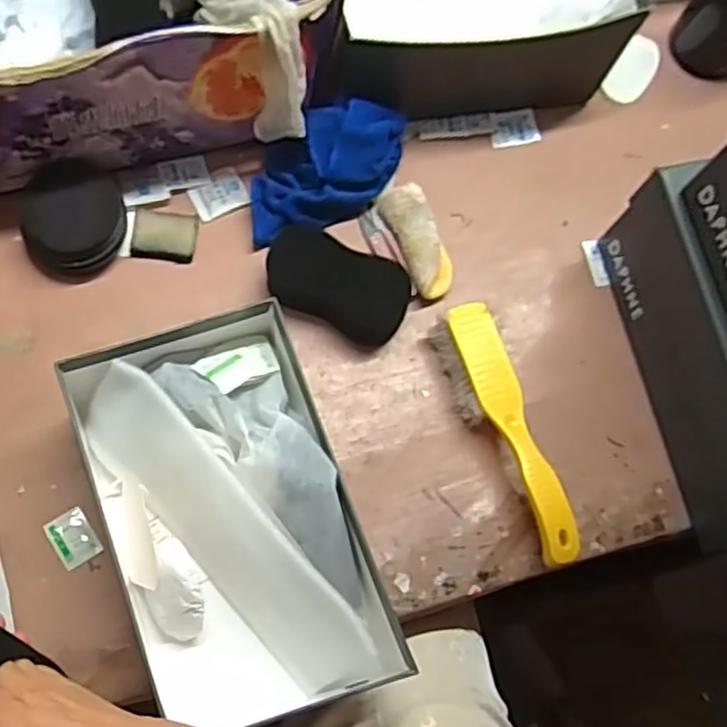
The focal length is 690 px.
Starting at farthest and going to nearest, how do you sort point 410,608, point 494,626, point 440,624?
point 494,626 → point 440,624 → point 410,608

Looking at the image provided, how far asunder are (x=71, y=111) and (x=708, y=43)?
58.1cm

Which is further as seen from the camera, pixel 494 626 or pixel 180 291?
pixel 494 626

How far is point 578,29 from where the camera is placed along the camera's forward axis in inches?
27.82

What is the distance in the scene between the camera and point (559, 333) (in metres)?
0.679

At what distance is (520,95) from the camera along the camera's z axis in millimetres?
749

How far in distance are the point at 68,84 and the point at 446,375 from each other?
38.3cm

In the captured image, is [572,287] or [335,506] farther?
[572,287]

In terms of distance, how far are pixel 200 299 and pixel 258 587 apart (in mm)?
268

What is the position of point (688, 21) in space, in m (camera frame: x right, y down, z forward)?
(0.281, -0.294, 0.811)

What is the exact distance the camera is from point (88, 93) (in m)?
0.564

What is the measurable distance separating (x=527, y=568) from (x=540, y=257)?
28.8cm

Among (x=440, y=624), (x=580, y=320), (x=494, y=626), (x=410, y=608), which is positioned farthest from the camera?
(x=494, y=626)

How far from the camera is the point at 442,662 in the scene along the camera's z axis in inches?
22.26

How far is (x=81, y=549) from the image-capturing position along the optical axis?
516 millimetres

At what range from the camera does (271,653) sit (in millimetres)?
510

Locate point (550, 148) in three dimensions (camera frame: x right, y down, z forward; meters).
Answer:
(0.161, -0.184, 0.763)

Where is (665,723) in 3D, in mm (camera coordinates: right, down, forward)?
(393, 480, 928)

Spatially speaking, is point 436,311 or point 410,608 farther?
point 436,311

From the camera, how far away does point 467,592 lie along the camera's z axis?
571 mm

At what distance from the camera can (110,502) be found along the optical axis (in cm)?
53.3

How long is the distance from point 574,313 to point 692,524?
8.09 inches

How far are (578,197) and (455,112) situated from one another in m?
0.139
